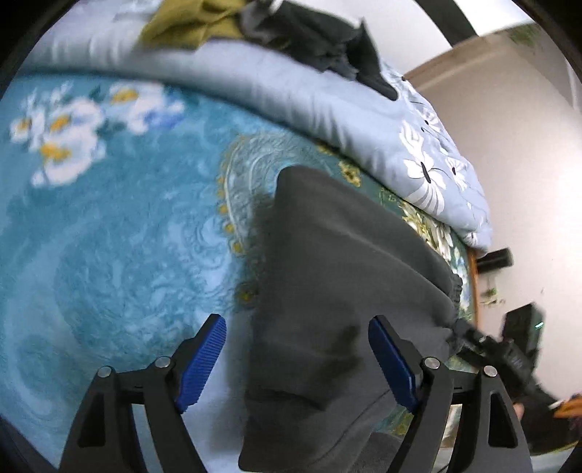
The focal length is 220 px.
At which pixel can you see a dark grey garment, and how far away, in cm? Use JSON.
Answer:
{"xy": [327, 290], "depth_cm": 13.7}

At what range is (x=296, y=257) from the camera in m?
0.143

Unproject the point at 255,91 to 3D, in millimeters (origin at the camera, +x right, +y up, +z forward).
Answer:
(-41, 177, 194)

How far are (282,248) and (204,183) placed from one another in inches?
3.52

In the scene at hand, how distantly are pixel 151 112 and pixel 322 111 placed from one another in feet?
0.621

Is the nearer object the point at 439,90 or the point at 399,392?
the point at 399,392

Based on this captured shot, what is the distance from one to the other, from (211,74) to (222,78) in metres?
0.013

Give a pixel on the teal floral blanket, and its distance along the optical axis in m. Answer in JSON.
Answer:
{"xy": [109, 237], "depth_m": 0.119}

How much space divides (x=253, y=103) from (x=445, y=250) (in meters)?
0.510

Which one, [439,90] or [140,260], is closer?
[140,260]

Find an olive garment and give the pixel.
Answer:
[188,25]

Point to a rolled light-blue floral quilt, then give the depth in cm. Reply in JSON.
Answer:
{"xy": [327, 106], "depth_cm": 22.6}

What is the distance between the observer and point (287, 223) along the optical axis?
152mm

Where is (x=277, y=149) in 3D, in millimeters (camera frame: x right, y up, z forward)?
(-18, 112, 220)

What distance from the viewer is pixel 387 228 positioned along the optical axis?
0.567 ft

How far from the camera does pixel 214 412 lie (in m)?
0.129

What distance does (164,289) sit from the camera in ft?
0.446

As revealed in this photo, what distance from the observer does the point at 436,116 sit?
65.7 centimetres

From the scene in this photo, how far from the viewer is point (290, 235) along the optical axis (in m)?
0.148

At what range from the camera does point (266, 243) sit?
19.0 centimetres

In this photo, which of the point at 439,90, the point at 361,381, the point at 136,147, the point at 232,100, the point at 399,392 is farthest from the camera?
the point at 439,90
